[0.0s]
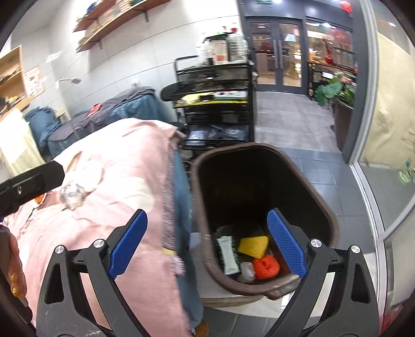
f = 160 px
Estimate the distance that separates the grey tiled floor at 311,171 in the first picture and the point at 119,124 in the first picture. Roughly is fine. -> 136 cm
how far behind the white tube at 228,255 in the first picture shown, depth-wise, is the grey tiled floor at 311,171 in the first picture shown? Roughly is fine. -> 73 cm
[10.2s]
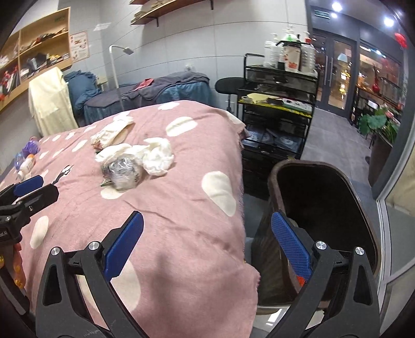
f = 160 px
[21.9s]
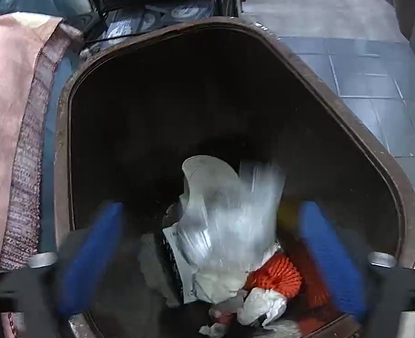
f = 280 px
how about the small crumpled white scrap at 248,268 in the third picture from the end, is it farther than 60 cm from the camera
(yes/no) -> no
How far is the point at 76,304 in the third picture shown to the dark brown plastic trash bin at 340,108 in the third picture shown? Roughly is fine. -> 19 cm
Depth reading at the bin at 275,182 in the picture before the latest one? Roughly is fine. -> 27 cm
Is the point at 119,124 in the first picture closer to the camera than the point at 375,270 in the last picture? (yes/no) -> no
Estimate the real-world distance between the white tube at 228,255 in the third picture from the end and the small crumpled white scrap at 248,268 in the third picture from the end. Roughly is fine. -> 7 cm
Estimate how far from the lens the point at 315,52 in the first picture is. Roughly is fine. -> 241 cm
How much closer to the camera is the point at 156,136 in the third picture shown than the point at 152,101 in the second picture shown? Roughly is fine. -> 48 cm
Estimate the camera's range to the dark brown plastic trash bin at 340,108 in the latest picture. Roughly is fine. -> 18 cm
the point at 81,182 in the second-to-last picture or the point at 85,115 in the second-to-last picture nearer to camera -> the point at 81,182 in the second-to-last picture
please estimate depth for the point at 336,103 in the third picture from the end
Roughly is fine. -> 127 cm
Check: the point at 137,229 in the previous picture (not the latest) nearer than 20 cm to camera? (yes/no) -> yes
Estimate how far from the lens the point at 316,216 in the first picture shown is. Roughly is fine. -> 23 cm
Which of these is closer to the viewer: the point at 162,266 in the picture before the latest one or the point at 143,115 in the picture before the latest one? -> the point at 162,266 in the picture before the latest one
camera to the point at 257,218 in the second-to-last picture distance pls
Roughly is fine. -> 95 cm
